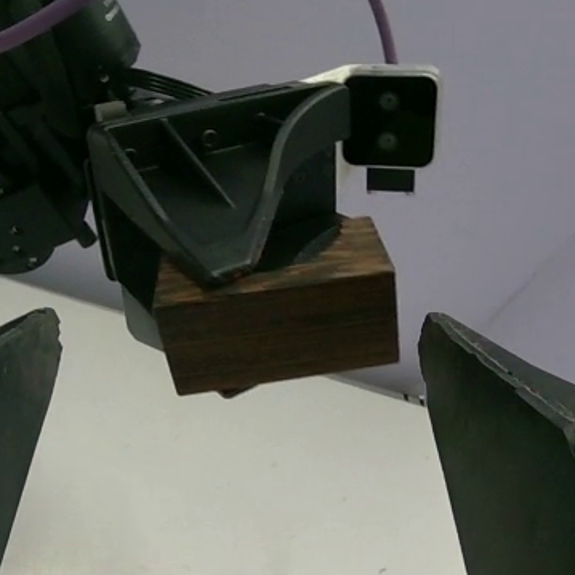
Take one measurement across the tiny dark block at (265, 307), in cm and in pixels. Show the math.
True span ~ 6.0 cm
Opposite edges: (159, 326), (394, 286)
Span in the image = sqrt((394 - 159)**2 + (326 - 286)**2) = 238 px
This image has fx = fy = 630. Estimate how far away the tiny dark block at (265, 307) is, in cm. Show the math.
Depth = focal length * true span / span in the image = 630 * 6.0 / 238 = 15.9 cm
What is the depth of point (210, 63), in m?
0.617
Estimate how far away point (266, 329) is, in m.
0.160
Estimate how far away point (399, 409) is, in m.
0.867
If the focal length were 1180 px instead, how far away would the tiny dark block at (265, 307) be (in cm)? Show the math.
Depth = focal length * true span / span in the image = 1180 * 6.0 / 238 = 29.7 cm
